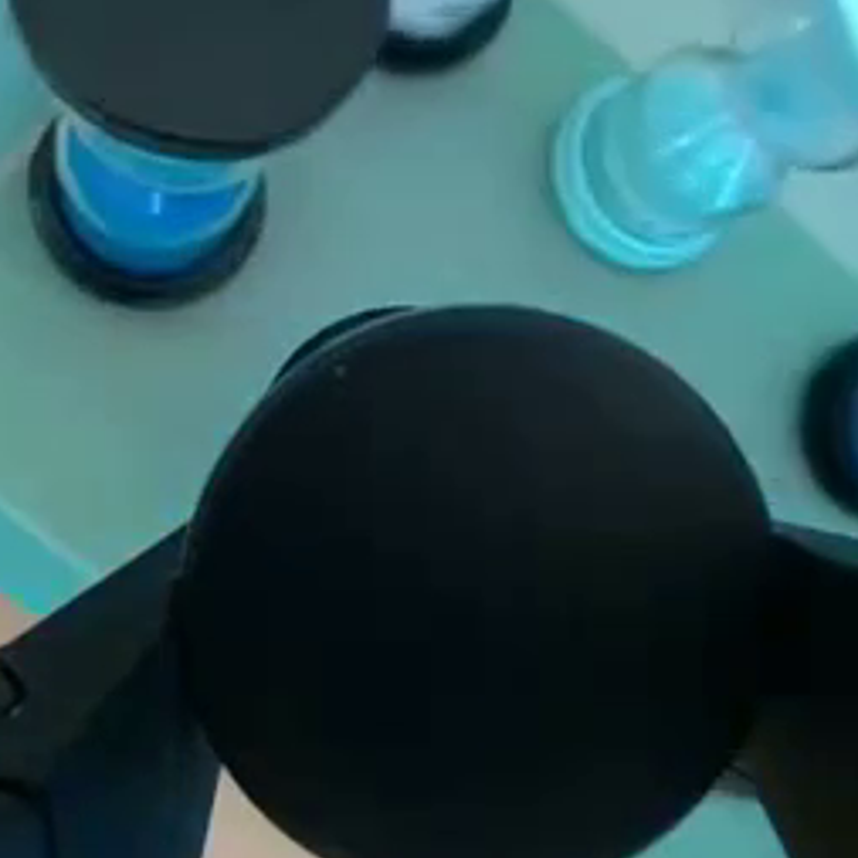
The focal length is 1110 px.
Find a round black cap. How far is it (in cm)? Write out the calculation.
Position in the image: (469, 591)
Edge pixels: (186, 545), (755, 659)
Size in the image = √((755 - 186)² + (659 - 545)²) = 580 px
Physical size ≈ 4.4 cm
Distance from the camera = focal length × physical size / size in the image = 1110 × 4.4 / 580 = 8.4 cm
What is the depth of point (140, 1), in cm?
12.8
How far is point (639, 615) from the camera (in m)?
0.081
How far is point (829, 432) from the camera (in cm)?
25.4
